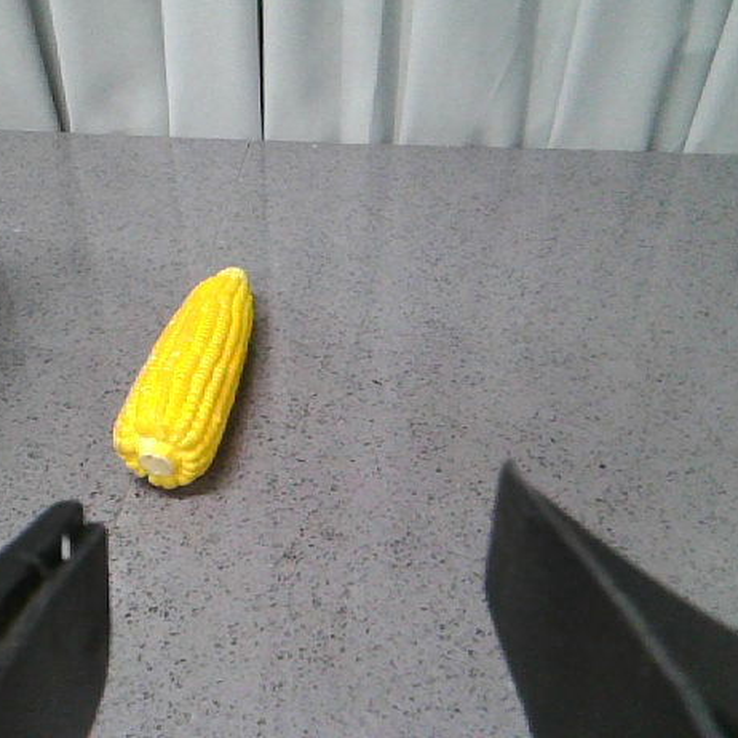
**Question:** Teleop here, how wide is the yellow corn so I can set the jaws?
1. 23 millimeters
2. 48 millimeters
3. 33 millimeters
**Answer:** 2.

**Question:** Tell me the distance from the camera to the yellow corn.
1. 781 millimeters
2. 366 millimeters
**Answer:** 2.

